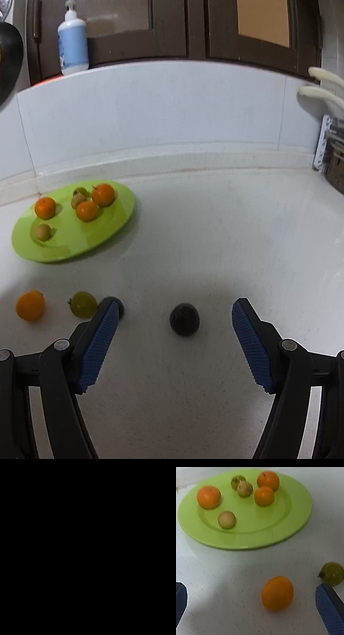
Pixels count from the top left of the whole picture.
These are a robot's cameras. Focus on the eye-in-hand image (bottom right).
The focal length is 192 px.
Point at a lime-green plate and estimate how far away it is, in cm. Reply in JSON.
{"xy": [285, 522], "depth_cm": 26.8}
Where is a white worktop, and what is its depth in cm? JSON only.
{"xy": [222, 634], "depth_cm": 17.0}
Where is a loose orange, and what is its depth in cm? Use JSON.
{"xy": [276, 593], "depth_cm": 17.2}
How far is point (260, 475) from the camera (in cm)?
33.0
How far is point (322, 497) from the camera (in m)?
0.330
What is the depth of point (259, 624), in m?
0.176
